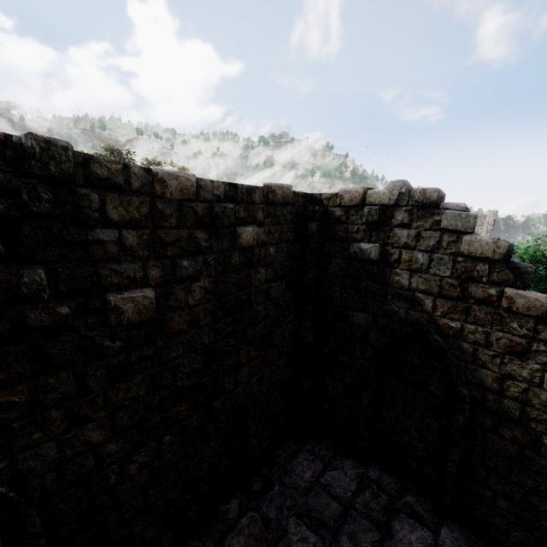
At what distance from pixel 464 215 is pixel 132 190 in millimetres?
5627

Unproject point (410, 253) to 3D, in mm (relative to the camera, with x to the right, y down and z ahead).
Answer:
(2927, -429, 5836)

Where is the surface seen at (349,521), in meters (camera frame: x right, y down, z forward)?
(1.64, 5.33, 5.87)

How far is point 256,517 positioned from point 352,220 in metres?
6.90

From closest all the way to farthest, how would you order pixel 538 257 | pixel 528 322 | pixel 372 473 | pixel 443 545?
1. pixel 528 322
2. pixel 443 545
3. pixel 372 473
4. pixel 538 257

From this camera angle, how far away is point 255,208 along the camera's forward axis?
17.1ft

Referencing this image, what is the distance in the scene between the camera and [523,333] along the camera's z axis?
4902mm

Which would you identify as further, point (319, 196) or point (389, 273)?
point (319, 196)

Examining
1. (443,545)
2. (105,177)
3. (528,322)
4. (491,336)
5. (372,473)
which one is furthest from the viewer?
(372,473)

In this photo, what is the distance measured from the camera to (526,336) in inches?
192

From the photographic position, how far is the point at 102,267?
3.25 m

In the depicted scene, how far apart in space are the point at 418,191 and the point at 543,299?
111 inches

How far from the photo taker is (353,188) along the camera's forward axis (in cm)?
636

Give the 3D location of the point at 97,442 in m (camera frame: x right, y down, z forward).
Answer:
(-2.32, 2.23, 3.61)

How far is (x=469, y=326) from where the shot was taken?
5348 mm

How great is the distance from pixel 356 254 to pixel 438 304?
1.97 meters

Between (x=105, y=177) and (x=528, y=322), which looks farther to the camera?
(x=528, y=322)

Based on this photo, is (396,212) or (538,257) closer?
(396,212)

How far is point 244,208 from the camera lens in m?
4.95

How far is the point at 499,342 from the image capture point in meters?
5.11

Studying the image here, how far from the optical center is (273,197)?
5527 mm

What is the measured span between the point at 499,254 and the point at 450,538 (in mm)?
5857

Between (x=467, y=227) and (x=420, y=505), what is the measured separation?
626 cm
